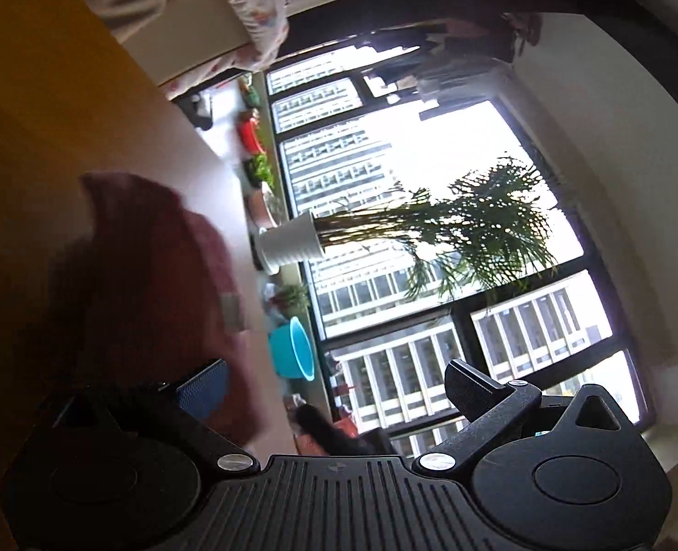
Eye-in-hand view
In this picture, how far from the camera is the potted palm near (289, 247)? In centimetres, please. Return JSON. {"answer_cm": 213}
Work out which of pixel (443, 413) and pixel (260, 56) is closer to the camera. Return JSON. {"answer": "pixel (260, 56)"}
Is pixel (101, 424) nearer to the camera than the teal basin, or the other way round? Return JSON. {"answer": "pixel (101, 424)"}
